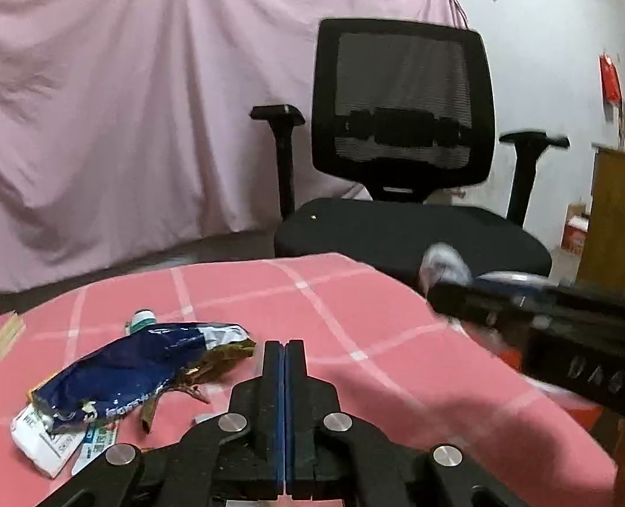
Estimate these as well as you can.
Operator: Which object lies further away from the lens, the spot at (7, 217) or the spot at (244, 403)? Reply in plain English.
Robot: The spot at (7, 217) is farther.
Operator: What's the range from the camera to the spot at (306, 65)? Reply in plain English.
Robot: It's about 102.1 cm away.
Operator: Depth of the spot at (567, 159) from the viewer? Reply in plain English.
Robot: Estimated at 185.6 cm.
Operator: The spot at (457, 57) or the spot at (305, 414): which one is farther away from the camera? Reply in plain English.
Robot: The spot at (457, 57) is the farther one.
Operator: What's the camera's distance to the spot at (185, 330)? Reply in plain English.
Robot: It's about 21.6 cm away.
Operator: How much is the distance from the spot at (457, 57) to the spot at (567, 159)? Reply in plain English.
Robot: My estimate is 169.9 cm.
